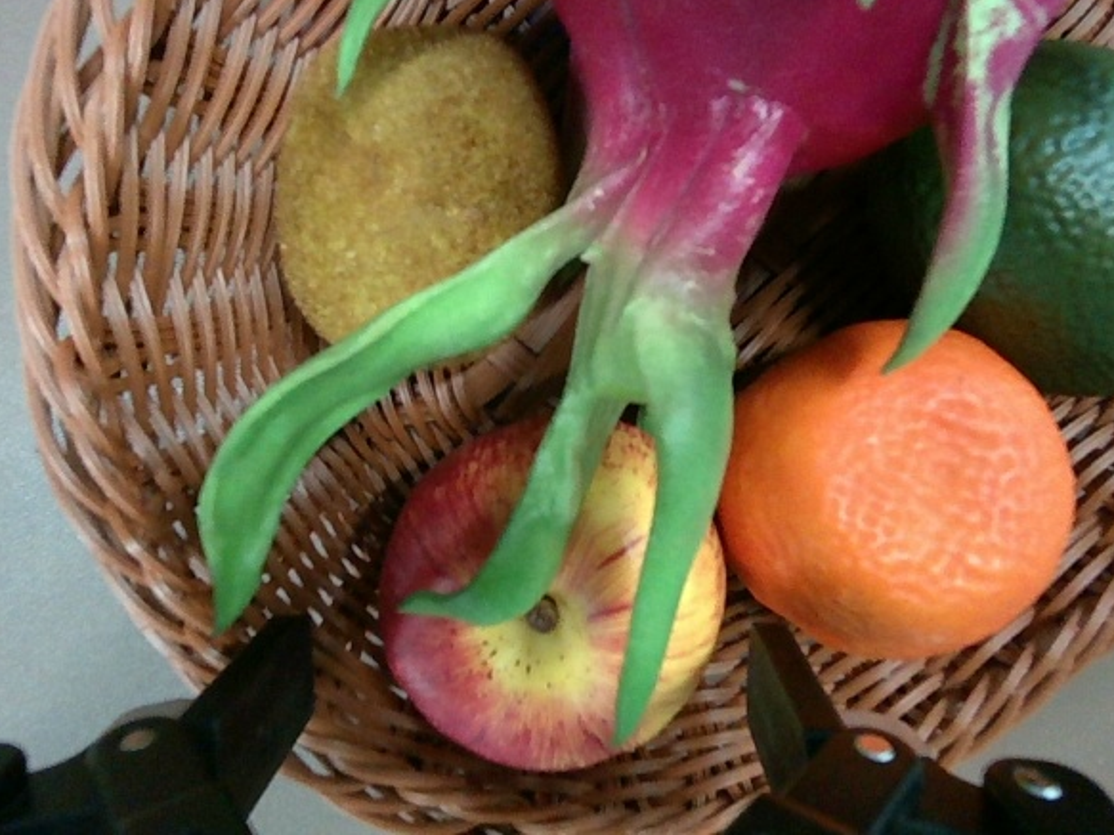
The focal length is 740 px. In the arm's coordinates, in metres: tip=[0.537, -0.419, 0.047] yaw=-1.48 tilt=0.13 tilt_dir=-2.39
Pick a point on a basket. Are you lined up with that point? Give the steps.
Basket: at (161, 320)
Where the gripper would land: (530, 664)
Gap right in the image ≈ -0.069 m
Gap up in the image ≈ 0.079 m
Image right, in the arm's axes = (cos(yaw), sin(yaw)) = (cos(-1.48), sin(-1.48)) = (0.091, -0.996)
Image up, in the arm's axes = (-sin(yaw), cos(yaw)) = (0.996, 0.091)
Move = gap right × image right + gap up × image up = -0.069 × (0.091, -0.996) + 0.079 × (0.996, 0.091) = (0.072, 0.076) m
Target = tip + move = (0.537, -0.419) + (0.072, 0.076) = (0.609, -0.343) m
Distance to move = √(0.072² + 0.076²) = 0.105 m
Lined up (within 0.02 m)? 0.105 ≥ 0.02, so no
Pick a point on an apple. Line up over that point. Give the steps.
Apple: at (522, 690)
Where the gripper would land: (530, 664)
Gap right in the image ≈ -0.001 m
Gap up in the image ≈ 0.008 m, ignoring height (the point only appears below the landing spot because of the viewpoint)
Image right, in the arm's axes = (cos(yaw), sin(yaw)) = (cos(-1.48), sin(-1.48)) = (0.091, -0.996)
Image up, in the arm's axes = (-sin(yaw), cos(yaw)) = (0.996, 0.091)
Move = gap right × image right + gap up × image up = -0.001 × (0.091, -0.996) + 0.008 × (0.996, 0.091) = (0.008, 0.002) m
Target = tip + move = (0.537, -0.419) + (0.008, 0.002) = (0.545, -0.417) m
Distance to move = √(0.008² + 0.002²) = 0.008 m
Already lined up (within 0.02 m)? 0.008 < 0.02, so yes
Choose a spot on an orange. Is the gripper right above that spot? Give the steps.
Orange: at (900, 505)
Where the gripper would land: (530, 664)
Gap right in the image ≈ 0.068 m
Gap up in the image ≈ 0.044 m
Image right, in the arm's axes = (cos(yaw), sin(yaw)) = (cos(-1.48), sin(-1.48)) = (0.091, -0.996)
Image up, in the arm's axes = (-sin(yaw), cos(yaw)) = (0.996, 0.091)
Move = gap right × image right + gap up × image up = 0.068 × (0.091, -0.996) + 0.044 × (0.996, 0.091) = (0.050, -0.064) m
Target = tip + move = (0.537, -0.419) + (0.050, -0.064) = (0.587, -0.483) m
Distance to move = √(0.050² + (-0.064)²) = 0.081 m
Lined up (within 0.02 m)? 0.081 ≥ 0.02, so no
